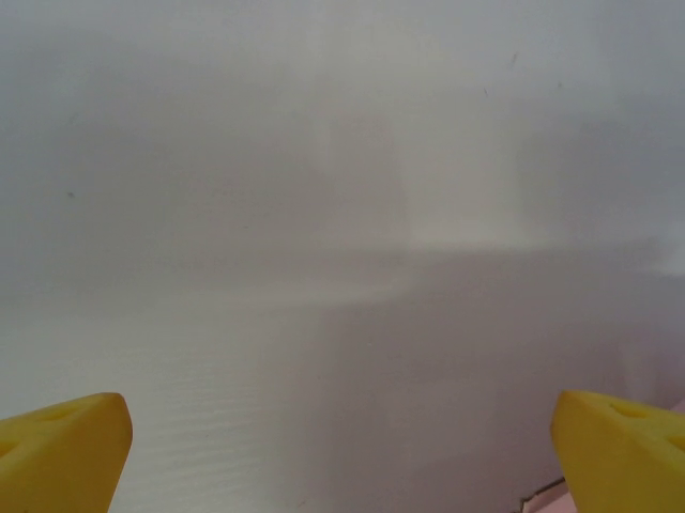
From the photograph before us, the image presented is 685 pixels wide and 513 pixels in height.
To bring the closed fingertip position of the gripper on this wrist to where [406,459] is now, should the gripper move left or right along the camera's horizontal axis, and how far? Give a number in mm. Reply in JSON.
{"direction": "right", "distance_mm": 29}

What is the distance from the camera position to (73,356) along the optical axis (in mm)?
148

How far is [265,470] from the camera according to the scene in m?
0.17

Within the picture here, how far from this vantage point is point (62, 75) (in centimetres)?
16.0

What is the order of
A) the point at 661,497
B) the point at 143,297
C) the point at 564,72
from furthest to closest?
1. the point at 564,72
2. the point at 143,297
3. the point at 661,497

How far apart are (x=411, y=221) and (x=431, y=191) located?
2.2 centimetres

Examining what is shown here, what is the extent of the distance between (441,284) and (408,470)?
0.295 feet

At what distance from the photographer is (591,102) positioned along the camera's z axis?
0.938ft

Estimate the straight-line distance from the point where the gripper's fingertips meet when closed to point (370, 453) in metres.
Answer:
0.11

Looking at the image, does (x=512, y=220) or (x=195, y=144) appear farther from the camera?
(x=512, y=220)

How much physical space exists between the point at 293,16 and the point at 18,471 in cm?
20.7

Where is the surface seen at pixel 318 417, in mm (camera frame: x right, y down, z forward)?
(-9, 69, 180)

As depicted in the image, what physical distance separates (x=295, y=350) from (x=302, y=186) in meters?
0.07

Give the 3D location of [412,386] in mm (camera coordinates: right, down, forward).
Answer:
(35, 62, 200)

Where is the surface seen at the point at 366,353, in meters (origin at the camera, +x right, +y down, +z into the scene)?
(0.013, 0.044, 0.193)

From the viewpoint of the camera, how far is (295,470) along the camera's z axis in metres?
0.17

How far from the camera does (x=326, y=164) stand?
0.653ft

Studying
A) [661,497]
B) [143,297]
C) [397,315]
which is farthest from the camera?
[397,315]

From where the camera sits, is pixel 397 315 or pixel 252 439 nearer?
pixel 252 439

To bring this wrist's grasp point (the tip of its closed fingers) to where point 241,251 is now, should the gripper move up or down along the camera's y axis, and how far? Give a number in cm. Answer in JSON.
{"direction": "up", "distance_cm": 3.7}

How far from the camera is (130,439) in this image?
95 millimetres

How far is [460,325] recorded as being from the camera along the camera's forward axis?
0.22 metres

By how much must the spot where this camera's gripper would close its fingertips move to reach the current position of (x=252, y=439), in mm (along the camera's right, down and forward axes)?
(-37, 39, 75)

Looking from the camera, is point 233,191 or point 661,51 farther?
point 661,51

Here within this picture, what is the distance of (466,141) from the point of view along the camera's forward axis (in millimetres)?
236

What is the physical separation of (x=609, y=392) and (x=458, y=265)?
13.2 cm

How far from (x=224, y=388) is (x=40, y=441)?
0.10 meters
